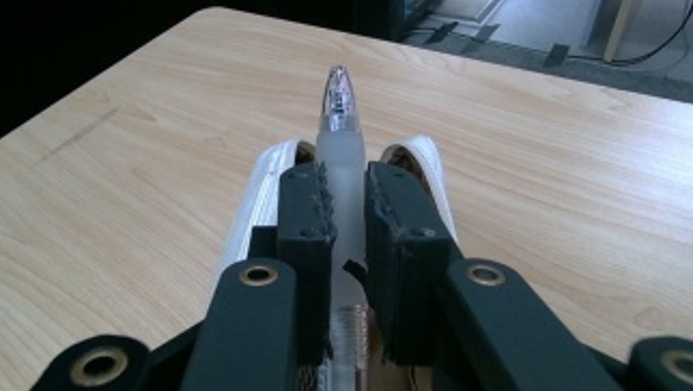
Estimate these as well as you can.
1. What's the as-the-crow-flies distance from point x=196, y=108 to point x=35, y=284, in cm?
Roughly 19.5cm.
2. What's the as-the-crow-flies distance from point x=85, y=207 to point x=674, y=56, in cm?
Roughly 164.3cm.
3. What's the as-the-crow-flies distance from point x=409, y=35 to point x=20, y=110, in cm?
Roughly 125.9cm.
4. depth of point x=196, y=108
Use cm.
It's about 41.1cm away.
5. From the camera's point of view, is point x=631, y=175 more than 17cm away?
Yes
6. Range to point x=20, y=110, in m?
About 0.948m.
